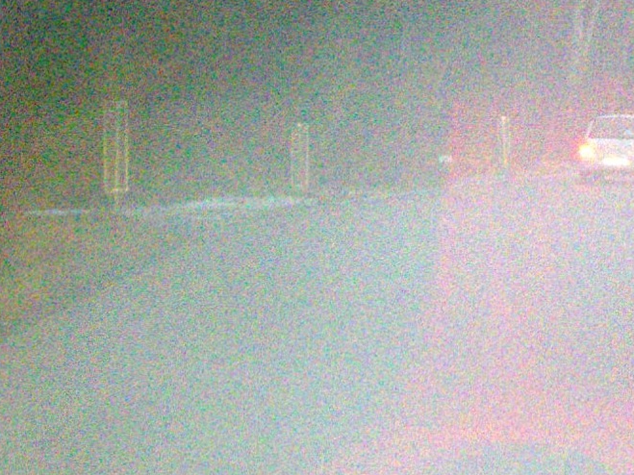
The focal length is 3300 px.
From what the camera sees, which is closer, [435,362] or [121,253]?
[435,362]

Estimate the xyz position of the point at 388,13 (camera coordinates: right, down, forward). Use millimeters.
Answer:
(1351, -4194, 62231)

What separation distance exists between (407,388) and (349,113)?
1694 inches

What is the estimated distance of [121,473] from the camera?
41.6 feet

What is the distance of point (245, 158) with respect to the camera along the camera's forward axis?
50.7 meters

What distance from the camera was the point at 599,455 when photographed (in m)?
13.5

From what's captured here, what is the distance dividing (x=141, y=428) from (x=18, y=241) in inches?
672

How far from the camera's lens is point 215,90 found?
50.4m

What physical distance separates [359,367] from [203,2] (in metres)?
32.8

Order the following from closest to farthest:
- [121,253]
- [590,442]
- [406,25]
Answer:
[590,442]
[121,253]
[406,25]

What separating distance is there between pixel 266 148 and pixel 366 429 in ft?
126

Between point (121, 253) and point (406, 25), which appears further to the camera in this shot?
point (406, 25)

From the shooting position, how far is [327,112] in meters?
57.5

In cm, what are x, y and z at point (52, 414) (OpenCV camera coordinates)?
(-119, 79, 1491)

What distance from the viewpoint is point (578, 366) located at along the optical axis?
59.6 ft

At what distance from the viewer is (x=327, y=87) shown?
5736cm

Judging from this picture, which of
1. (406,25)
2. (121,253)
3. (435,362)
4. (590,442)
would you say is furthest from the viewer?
(406,25)

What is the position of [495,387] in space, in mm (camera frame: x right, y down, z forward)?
(906, 759, 16722)

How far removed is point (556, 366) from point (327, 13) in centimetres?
3948

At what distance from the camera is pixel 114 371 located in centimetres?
1698

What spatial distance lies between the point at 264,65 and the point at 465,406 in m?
39.8

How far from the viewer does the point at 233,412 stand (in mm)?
14851
